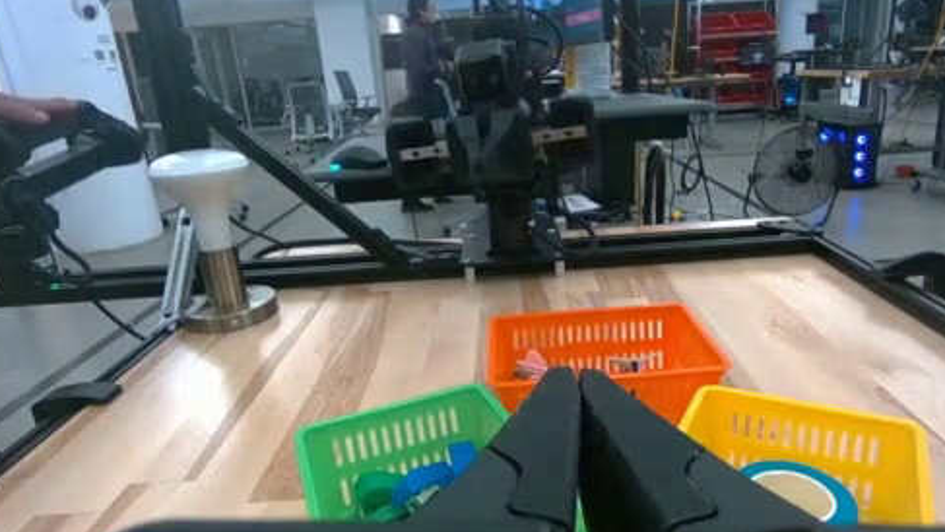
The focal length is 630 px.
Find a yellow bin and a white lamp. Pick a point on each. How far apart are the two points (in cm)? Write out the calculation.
Yellow bin: at (755, 428), depth: about 35.4 cm
White lamp: at (198, 175), depth: about 59.7 cm
Gap across the image: about 47.6 cm
Depth gap = 59.7 - 35.4 = 24.3 cm
Distance = sqrt(gap across the image^2 + depth gap^2) = sqrt(47.6^2 + 24.3^2) = 53.4 cm
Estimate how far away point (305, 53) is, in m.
3.953
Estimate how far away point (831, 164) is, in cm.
343.5
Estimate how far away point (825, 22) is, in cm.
392.6
